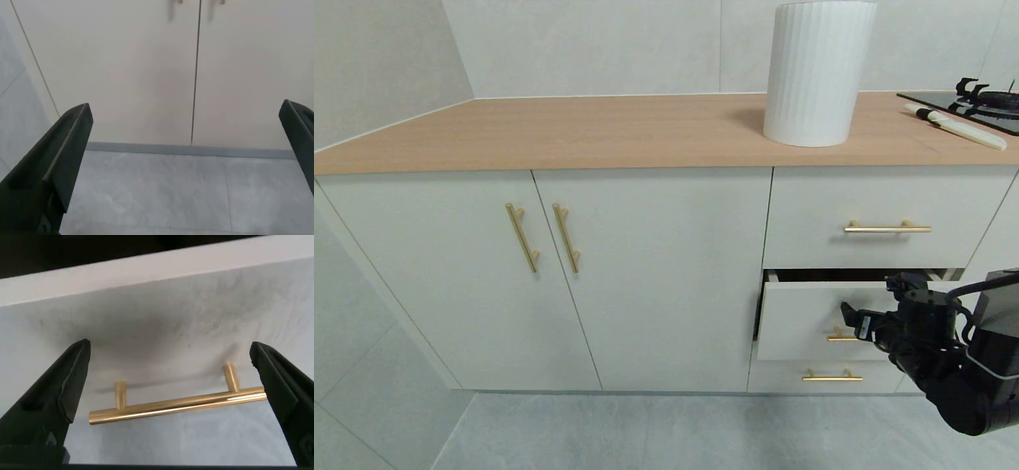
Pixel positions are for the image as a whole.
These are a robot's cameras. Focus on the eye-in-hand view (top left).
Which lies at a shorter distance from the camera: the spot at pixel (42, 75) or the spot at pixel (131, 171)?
It's the spot at pixel (42, 75).
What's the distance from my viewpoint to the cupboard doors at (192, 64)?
593 mm.
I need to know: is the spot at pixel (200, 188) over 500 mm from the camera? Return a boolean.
True
